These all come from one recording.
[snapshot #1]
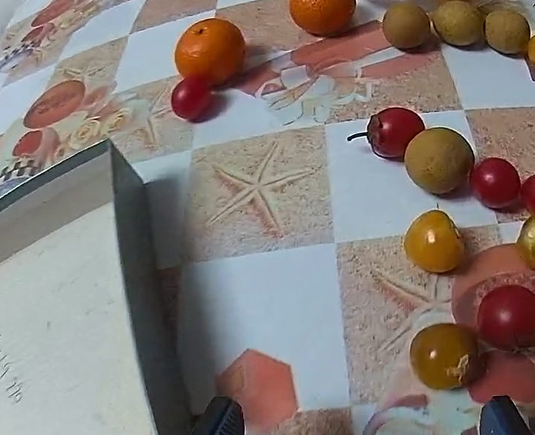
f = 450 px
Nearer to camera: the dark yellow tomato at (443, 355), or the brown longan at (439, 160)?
The dark yellow tomato

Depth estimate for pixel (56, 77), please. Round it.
31 centimetres

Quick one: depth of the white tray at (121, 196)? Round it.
18 centimetres

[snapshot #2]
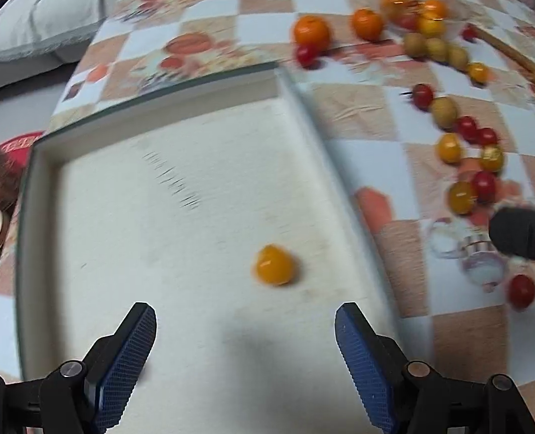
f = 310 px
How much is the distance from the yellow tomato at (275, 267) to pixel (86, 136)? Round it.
18 centimetres

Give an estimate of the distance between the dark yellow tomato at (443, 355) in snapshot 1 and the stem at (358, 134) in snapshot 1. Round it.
10 centimetres

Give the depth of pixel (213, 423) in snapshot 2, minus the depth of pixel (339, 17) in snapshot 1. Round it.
-9 centimetres

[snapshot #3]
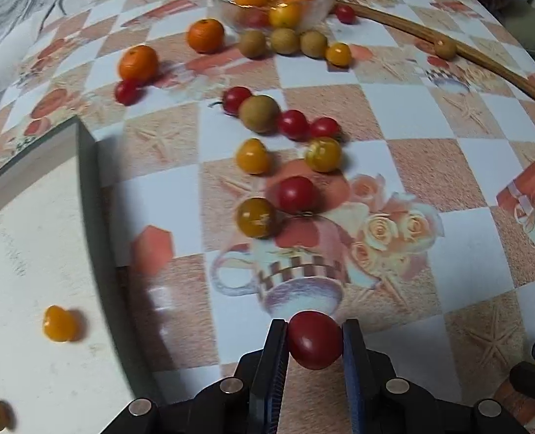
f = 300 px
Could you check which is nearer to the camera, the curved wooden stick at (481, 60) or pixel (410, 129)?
Pixel (410, 129)

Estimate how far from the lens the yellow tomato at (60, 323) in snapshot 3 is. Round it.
14 centimetres

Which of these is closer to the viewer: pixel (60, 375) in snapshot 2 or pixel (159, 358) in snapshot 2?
Pixel (60, 375) in snapshot 2

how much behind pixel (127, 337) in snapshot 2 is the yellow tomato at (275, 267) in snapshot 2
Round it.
8 centimetres

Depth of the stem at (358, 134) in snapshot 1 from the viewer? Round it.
19 centimetres

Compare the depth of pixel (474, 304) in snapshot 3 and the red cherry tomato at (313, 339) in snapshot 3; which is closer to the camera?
The red cherry tomato at (313, 339) in snapshot 3

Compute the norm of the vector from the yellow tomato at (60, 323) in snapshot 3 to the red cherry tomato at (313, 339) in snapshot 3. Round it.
15 centimetres

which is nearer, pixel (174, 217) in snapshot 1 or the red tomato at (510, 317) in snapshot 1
The red tomato at (510, 317) in snapshot 1

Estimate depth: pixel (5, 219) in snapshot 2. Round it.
35 centimetres

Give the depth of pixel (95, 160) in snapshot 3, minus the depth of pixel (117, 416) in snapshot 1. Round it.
4 centimetres

